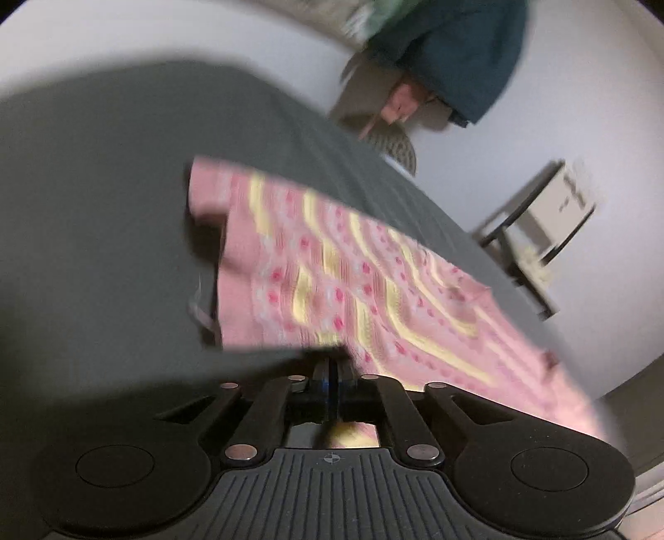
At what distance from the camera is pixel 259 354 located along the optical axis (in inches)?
5.54

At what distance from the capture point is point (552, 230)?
53.10 inches

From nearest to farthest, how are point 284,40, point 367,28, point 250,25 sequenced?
point 250,25, point 284,40, point 367,28

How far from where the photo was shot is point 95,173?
141 mm

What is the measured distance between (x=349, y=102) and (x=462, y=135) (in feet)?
1.901

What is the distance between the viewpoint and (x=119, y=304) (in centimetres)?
11.6

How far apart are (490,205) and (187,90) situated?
5.250 ft

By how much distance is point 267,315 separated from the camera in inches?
5.90

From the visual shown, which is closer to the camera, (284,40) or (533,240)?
(284,40)

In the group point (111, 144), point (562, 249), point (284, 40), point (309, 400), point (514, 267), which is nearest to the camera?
point (309, 400)

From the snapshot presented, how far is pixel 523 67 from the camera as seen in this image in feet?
3.254

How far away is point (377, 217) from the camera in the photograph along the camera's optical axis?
1.062ft

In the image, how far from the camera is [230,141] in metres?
0.250

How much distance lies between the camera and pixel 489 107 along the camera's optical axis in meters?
0.989

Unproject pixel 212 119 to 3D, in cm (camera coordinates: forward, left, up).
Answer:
(25.6, 11.5, 16.4)

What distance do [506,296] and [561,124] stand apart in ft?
4.525

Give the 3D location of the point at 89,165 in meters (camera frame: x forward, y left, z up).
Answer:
(0.141, 0.152, 0.077)

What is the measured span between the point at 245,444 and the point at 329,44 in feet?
3.407

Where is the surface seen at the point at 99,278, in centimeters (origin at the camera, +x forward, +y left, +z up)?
(11.5, 10.8, 0.4)

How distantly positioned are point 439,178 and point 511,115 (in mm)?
534

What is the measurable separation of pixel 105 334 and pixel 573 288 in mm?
2159

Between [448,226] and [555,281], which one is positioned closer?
[448,226]

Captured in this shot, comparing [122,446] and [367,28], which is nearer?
[122,446]
